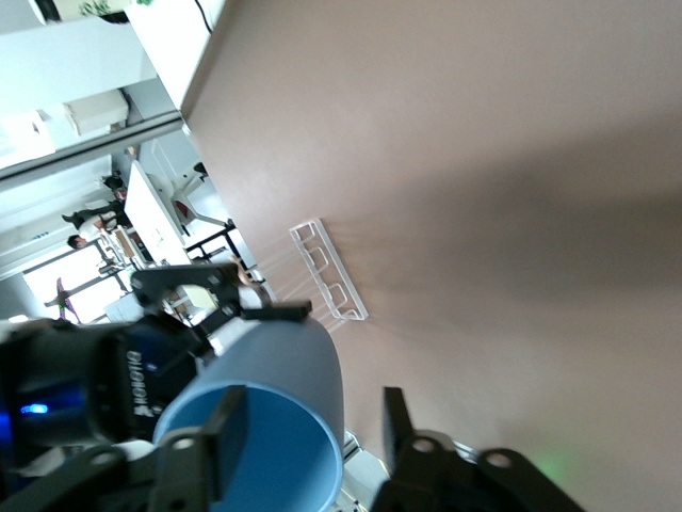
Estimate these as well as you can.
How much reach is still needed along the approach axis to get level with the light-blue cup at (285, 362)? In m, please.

0.014m.

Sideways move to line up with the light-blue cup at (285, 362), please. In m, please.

Left by 0.014m.

